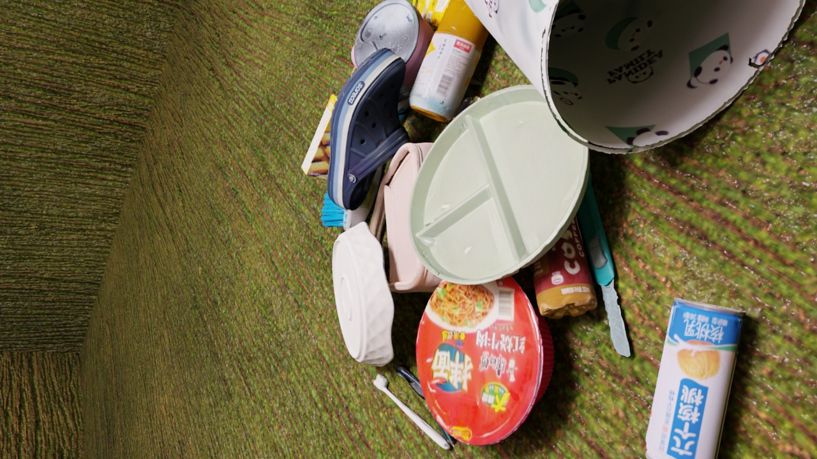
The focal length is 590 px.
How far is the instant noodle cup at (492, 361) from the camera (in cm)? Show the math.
Edges: (484, 283), (484, 445)
Real span across the line of sight ≈ 18.0 cm
Span in pixels = 445 - 283 = 162 px
Distance = focal length · real span / span in pixels = 590 · 18.0 / 162 = 65.6 cm
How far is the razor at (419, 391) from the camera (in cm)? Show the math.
Edges: (400, 364), (455, 443)
Real span across the line of sight ≈ 12.5 cm
Span in pixels = √((455 - 400)² + (443 - 364)²) = 96 px
Distance = focal length · real span / span in pixels = 590 · 12.5 / 96 = 76.8 cm
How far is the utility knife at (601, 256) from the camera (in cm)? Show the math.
Edges: (583, 196), (627, 356)
Real span across the line of sight ≈ 16.7 cm
Span in pixels = √((627 - 583)² + (356 - 196)²) = 166 px
Distance = focal length · real span / span in pixels = 590 · 16.7 / 166 = 59.4 cm
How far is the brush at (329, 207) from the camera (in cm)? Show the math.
Edges: (406, 108), (325, 226)
Real span across the line of sight ≈ 23.0 cm
Span in pixels = √((406 - 325)² + (226 - 108)²) = 143 px
Distance = focal length · real span / span in pixels = 590 · 23.0 / 143 = 94.9 cm
